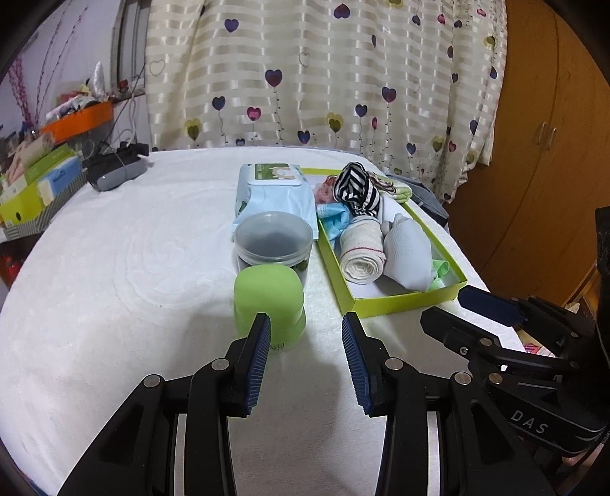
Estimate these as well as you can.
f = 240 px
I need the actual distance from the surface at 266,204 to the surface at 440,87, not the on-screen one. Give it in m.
0.922 metres
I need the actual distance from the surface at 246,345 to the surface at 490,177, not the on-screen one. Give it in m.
1.120 metres
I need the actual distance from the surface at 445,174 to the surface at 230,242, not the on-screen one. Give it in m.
1.009 metres
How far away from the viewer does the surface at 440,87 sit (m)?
0.622 metres
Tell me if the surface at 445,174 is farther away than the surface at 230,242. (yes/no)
yes
